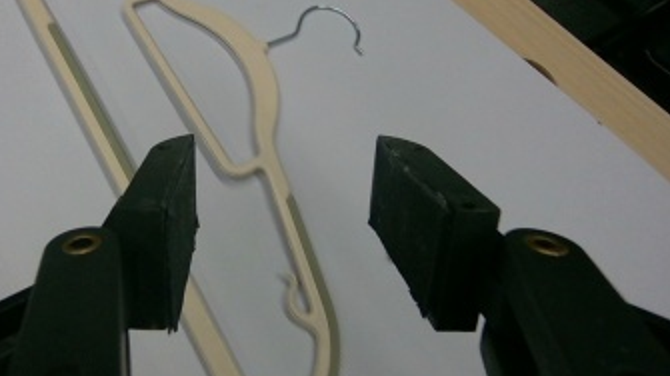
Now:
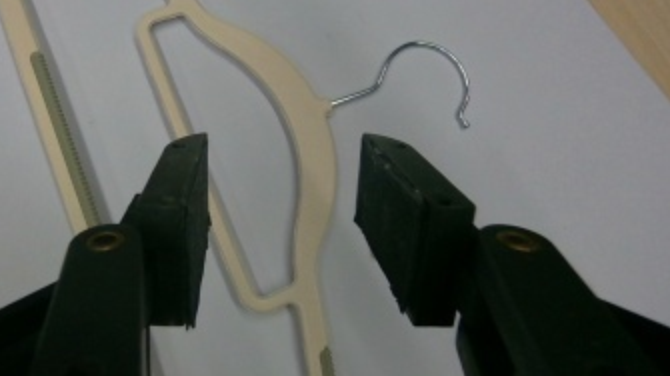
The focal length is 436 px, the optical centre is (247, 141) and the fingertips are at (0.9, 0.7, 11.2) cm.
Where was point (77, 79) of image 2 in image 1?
[82, 41]
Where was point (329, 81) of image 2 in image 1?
[262, 30]
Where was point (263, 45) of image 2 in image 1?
[213, 12]
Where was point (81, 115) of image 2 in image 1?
[88, 63]
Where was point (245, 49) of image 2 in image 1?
[200, 14]
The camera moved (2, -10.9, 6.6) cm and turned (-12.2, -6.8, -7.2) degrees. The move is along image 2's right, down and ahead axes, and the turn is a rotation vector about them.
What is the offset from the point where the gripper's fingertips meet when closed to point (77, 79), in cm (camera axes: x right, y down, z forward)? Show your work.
Match in image 1: (82, 41)
Lens distortion: small
With the camera's turn undone = (82, 41) rotated by (12.2, 6.8, 7.2) degrees = (149, -76)
Disparity in y = -76 - 79 = -155 px
Pixels from centre = -76 - 141 = -217 px
Depth = (focal length * move down - pixels from centre * move ahead) / disparity = (436 * (-10.9) - (-217) * 6.6) / (-155) = (-4752.4 - (-1432.2)) / (-155) = -3320.2 / (-155) = 21.4 cm
Right of the camera = (x - centre x) * depth / focal length = (77 - 247) * 21.4 / 436 = -8.3 cm
Down from the camera = (y - centre y) * depth / focal length = (79 - 141) * 21.4 / 436 = -3.0 cm
Offset = (right, down, depth) - fingertips = (-8.3, -3.0, 21.4) - (0.9, 0.7, 11.2) = (-9.2, -3.7, 10.2) cm
Between the fingers? no
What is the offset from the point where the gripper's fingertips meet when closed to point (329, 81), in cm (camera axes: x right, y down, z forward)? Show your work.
Match in image 1: (262, 30)
Lens distortion: small
With the camera's turn undone = (262, 30) rotated by (12.2, 6.8, 7.2) degrees = (339, -72)
Disparity in y = -72 - 81 = -153 px
Pixels from centre = -72 - 141 = -213 px
Depth = (focal length * move down - pixels from centre * move ahead) / disparity = (436 * (-10.9) - (-213) * 6.6) / (-153) = (-4752.4 - (-1405.8)) / (-153) = -3346.6 / (-153) = 21.9 cm
Right of the camera = (x - centre x) * depth / focal length = (329 - 247) * 21.9 / 436 = 4.1 cm
Down from the camera = (y - centre y) * depth / focal length = (81 - 141) * 21.9 / 436 = -3.0 cm
Offset = (right, down, depth) - fingertips = (4.1, -3.0, 21.9) - (0.9, 0.7, 11.2) = (3.2, -3.7, 10.7) cm
Between the fingers? no
